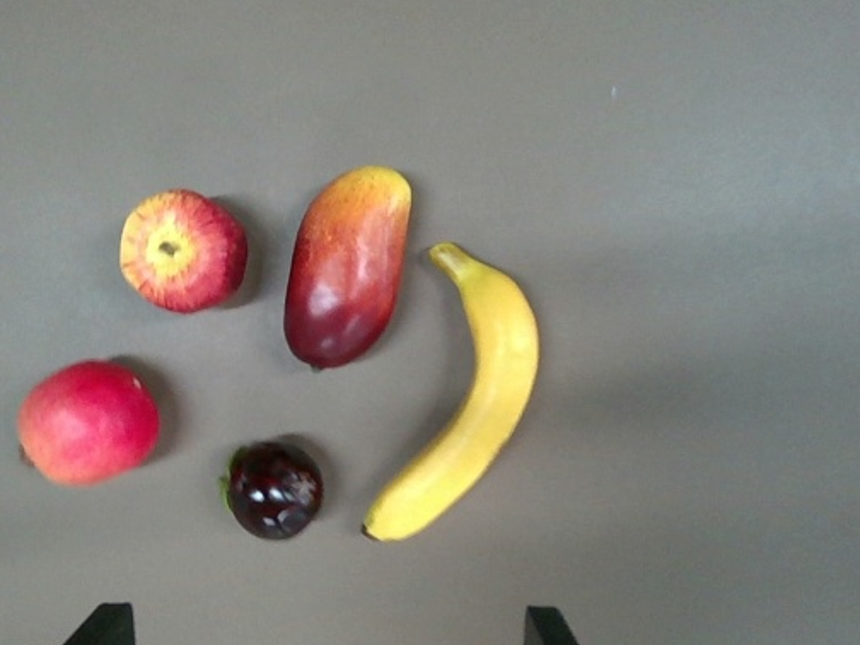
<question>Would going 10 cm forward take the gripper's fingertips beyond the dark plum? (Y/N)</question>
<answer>N</answer>
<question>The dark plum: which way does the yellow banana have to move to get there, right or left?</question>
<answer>left</answer>
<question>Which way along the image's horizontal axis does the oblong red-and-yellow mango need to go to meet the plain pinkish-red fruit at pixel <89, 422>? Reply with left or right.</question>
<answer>left</answer>
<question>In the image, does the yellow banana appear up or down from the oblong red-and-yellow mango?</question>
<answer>down</answer>
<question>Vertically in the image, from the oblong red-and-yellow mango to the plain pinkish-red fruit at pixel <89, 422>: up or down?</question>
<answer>down</answer>
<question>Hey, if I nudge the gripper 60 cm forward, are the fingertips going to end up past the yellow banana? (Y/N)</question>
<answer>Y</answer>
